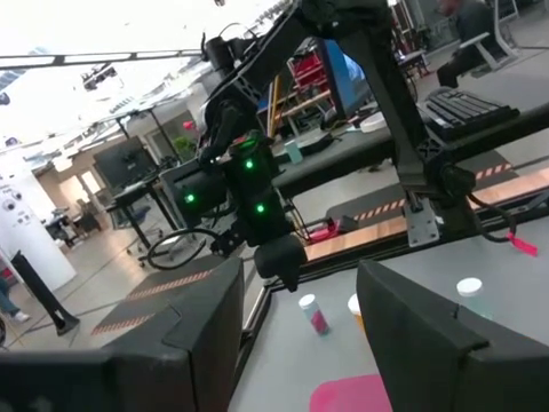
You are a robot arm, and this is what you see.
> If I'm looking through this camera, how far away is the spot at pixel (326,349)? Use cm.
Estimated at 53 cm.
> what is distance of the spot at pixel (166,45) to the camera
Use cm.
451 cm or so.
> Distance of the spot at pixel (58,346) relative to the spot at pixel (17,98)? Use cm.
278 cm or so.
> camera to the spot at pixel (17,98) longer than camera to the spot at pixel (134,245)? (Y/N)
N
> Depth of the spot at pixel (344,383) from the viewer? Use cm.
37 cm from the camera.
